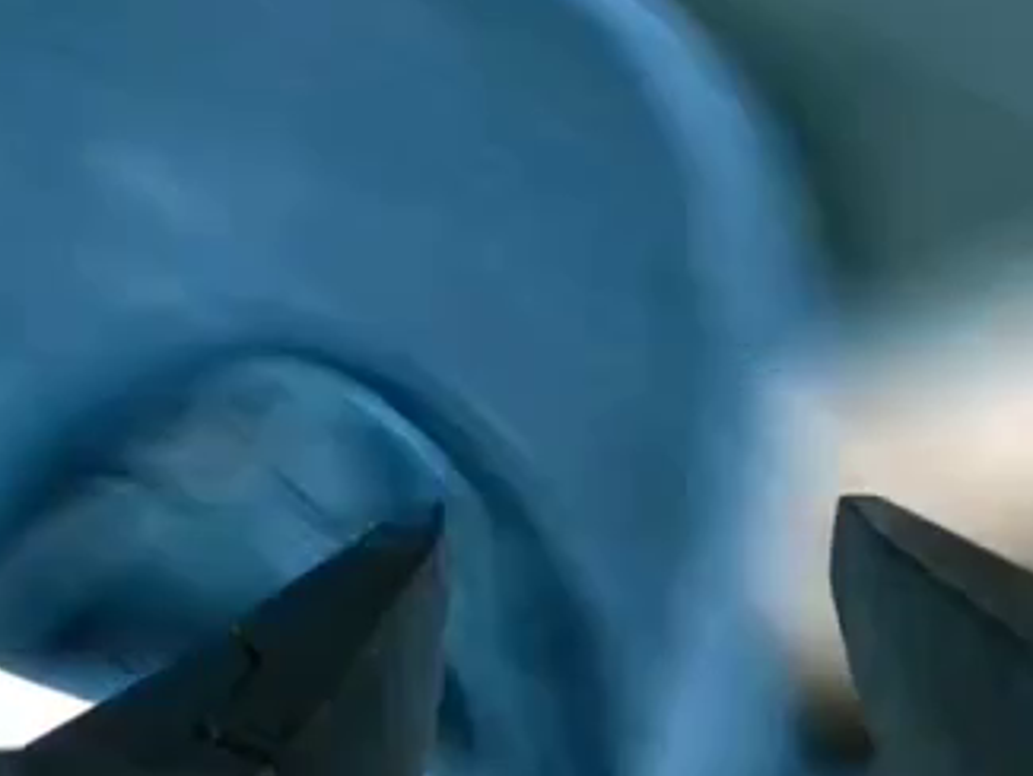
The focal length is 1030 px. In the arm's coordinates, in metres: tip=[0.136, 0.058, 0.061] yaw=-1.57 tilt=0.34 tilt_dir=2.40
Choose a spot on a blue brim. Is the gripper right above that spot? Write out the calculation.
Blue brim: at (281, 262)
Where the gripper would land: (684, 325)
Error right in the image ≈ -0.062 m
Error up in the image ≈ 0.001 m
Image right, in the arm's axes = (cos(yaw), sin(yaw)) = (cos(-1.57), sin(-1.57)) = (0.001, -1.000)
Image up, in the arm's axes = (-sin(yaw), cos(yaw)) = (1.000, 0.001)
Move = error right × image right + error up × image up = -0.062 × (0.001, -1.000) + 0.001 × (1.000, 0.001) = (0.001, 0.062) m
Goal = tip + move = (0.136, 0.058) + (0.001, 0.062) = (0.137, 0.120) m
Distance to move = √(0.001² + 0.062²) = 0.062 m
Lined up (within 0.02 m)? 0.062 ≥ 0.02, so no
